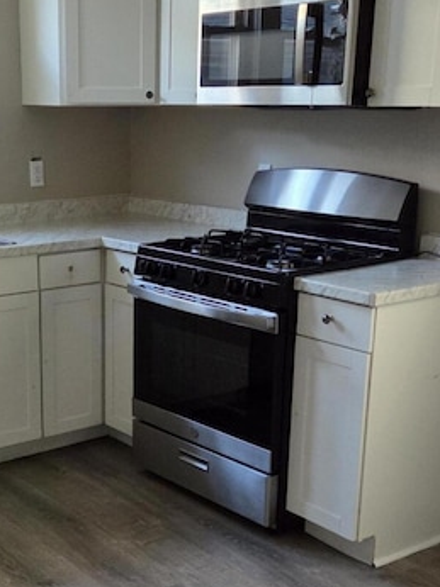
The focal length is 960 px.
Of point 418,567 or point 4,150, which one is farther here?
point 4,150

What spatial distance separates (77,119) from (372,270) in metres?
1.91

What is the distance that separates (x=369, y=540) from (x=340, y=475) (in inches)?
9.5

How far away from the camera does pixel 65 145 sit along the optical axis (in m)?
4.45

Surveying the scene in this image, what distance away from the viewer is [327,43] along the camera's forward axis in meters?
3.17

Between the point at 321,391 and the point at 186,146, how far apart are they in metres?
1.72

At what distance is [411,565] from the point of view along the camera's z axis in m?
3.08

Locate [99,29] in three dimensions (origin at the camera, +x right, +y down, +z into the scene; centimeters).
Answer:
(-50, -107, 399)

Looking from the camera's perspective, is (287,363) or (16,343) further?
(16,343)

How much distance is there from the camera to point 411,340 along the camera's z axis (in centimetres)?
297

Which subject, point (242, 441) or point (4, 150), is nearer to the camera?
point (242, 441)

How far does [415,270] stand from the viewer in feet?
10.3

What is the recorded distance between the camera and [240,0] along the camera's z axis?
346 centimetres

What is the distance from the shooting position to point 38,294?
3.72m

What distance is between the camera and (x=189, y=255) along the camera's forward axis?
132 inches

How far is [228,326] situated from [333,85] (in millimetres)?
834

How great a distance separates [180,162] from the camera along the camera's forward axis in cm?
439

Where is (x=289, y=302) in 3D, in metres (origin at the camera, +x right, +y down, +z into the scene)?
(0.21, 0.03, 3.02)

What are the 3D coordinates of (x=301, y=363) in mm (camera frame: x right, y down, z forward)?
(254, 227, 3061)

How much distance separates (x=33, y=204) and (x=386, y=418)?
2.10m

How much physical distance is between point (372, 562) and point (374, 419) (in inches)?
19.4
